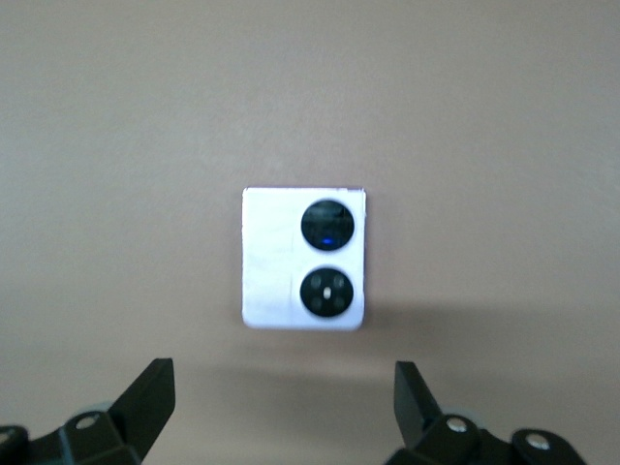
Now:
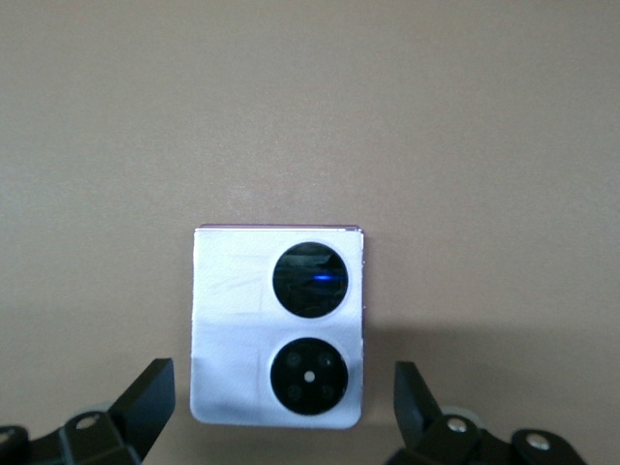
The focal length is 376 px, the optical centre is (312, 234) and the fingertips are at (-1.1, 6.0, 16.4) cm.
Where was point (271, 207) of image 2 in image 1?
[298, 173]
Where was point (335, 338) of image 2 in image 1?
[345, 266]
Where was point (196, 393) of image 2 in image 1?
[247, 305]
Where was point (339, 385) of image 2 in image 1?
[347, 297]
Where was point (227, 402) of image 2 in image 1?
[268, 310]
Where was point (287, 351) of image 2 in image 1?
[311, 275]
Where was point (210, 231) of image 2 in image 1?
[255, 189]
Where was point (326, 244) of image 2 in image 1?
[339, 201]
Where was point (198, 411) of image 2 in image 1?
[248, 316]
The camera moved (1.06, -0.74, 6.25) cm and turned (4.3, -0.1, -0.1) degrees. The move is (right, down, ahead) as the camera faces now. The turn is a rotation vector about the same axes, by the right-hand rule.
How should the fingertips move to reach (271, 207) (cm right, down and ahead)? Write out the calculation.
Match in image 1: (298, 173)
Lens distortion: small
Corrected for the turn = (298, 173) rotated by (-4.3, 0.1, 0.1) degrees = (299, 202)
Shift in x = 299 − 271 = 28 px
Pixels from centre = 299 − 312 = -13 px
Depth = (focal length × move right − pixels from centre × move ahead) ÷ shift = (376 × 1.06 − (-13) × 6.25) ÷ 28 = (398.56 − (-81.25)) ÷ 28 = 479.81 ÷ 28 = 17.1 cm
Right of the camera = (x − centre x) × depth ÷ focal length = (271 − 312) × 17.1 ÷ 376 = -1.9 cm
Down from the camera = (y − centre y) × depth ÷ focal length = (207 − 234) × 17.1 ÷ 376 = -1.2 cm
From the fingertips = (right, down, depth) − fingertips = (-1.9, -1.2, 17.1) − (-1.1, 6.0, 16.4) = (-0.8, -7.2, 0.7) cm
If I closed now, would that point be between the fingertips? no
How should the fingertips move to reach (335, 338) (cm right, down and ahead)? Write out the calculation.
Match in image 1: (345, 266)
Lens distortion: small
Corrected for the turn = (345, 266) rotated by (-4.3, 0.1, 0.1) degrees = (346, 295)
Shift in y = 295 − 338 = -43 px
Pixels from centre = 295 − 234 = 61 px
Depth = (focal length × move down − pixels from centre × move ahead) ÷ shift = (376 × (-0.74) − 61 × 6.25) ÷ (-43) = (-278.24 − 381.25) ÷ (-43) = -659.49 ÷ (-43) = 15.3 cm
Right of the camera = (x − centre x) × depth ÷ focal length = (335 − 312) × 15.3 ÷ 376 = 0.9 cm
Down from the camera = (y − centre y) × depth ÷ focal length = (338 − 234) × 15.3 ÷ 376 = 4.2 cm
From the fingertips = (right, down, depth) − fingertips = (0.9, 4.2, 15.3) − (-1.1, 6.0, 16.4) = (2.0, -1.8, -1.1) cm
If I closed now, would that point be between the fingertips? maybe
